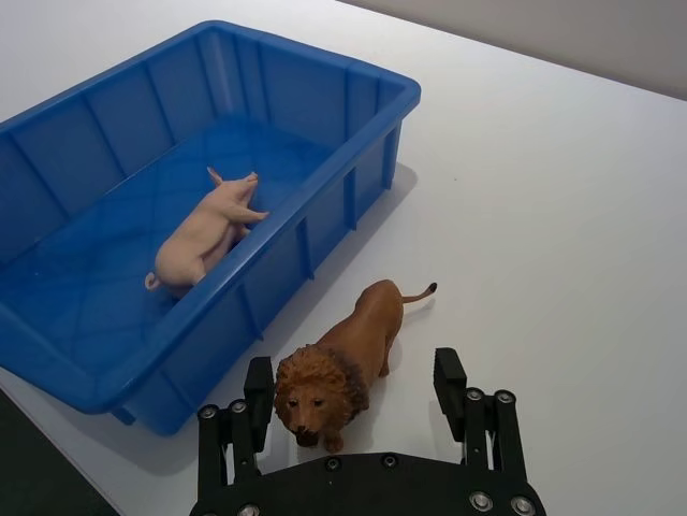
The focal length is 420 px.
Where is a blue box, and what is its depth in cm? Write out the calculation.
Pixel: (311, 239)
Endpoints: (59, 95), (291, 297)
Size in pixels = sqrt((291 - 59)^2 + (297 - 95)^2) = 308 px
Real size ≈ 17.9 cm
Depth = focal length * real size / size in pixels = 420 * 17.9 / 308 = 24.4 cm
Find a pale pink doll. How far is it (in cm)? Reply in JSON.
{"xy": [206, 231], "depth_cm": 23.4}
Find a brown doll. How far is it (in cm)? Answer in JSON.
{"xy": [350, 348], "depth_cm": 16.5}
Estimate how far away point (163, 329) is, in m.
0.15
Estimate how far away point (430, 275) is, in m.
0.26
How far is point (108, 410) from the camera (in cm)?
13.6
